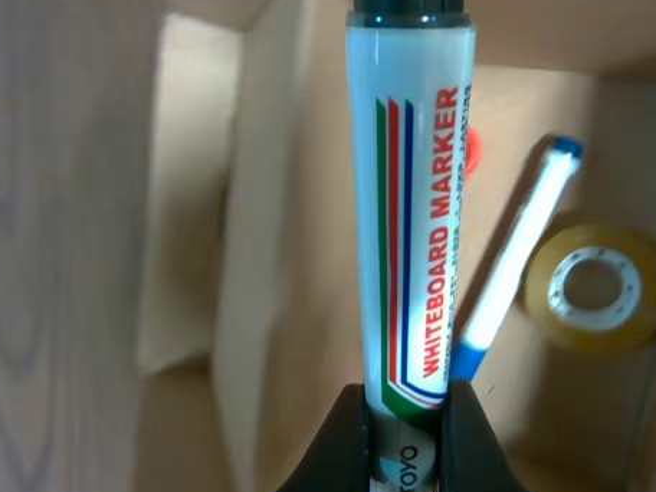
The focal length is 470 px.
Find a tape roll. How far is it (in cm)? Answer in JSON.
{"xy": [613, 327], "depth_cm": 19.6}
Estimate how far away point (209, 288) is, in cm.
27.6
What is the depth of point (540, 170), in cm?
20.8
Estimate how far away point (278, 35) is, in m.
0.173
